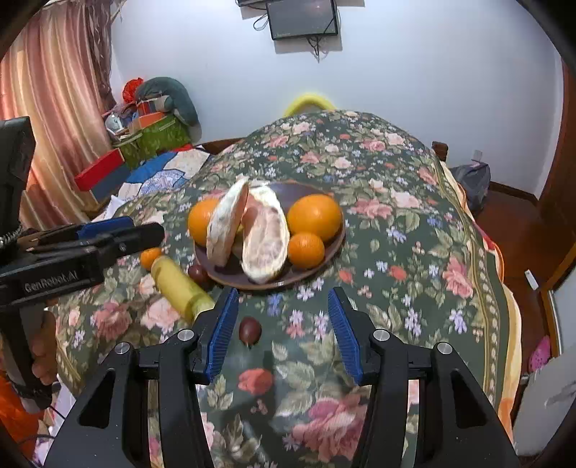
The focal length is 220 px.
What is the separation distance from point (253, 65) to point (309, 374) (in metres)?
1.61

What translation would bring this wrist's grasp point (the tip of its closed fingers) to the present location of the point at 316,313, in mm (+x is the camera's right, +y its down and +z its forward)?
(32, 32, 68)

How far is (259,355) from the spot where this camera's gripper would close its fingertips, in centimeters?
8.2

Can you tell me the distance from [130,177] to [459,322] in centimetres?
122.4

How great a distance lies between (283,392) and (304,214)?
0.17 metres

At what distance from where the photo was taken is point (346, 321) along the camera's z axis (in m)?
0.09

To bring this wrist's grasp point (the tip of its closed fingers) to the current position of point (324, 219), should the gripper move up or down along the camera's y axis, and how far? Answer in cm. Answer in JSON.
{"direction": "up", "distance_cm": 5.7}

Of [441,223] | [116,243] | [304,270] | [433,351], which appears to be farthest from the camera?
[441,223]

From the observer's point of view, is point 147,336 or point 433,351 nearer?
point 433,351

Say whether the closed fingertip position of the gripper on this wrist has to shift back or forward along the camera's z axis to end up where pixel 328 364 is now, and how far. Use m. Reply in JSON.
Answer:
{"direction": "forward", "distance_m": 0.030}

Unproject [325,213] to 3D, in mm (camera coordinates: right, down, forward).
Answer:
(46, -27, 231)

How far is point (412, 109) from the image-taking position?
107.2 centimetres

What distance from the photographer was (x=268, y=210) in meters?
0.25

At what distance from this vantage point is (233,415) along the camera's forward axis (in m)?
0.13

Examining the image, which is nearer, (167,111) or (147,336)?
(147,336)

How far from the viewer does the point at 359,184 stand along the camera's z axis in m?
0.35

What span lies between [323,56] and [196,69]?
2.978 ft

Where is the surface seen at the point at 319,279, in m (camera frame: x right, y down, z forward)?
(0.039, 0.042, 0.225)

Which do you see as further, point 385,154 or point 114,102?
point 114,102

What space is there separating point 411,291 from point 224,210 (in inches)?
8.25

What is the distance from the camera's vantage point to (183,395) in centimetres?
4.7

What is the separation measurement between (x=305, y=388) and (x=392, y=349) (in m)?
0.11

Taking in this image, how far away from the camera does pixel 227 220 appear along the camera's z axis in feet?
0.67

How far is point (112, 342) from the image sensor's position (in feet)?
0.58

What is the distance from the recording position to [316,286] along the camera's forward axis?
8.62 inches

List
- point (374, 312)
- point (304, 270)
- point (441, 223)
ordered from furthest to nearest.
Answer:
point (441, 223) > point (304, 270) > point (374, 312)

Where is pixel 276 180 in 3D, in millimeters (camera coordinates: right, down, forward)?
(-10, -114, 427)
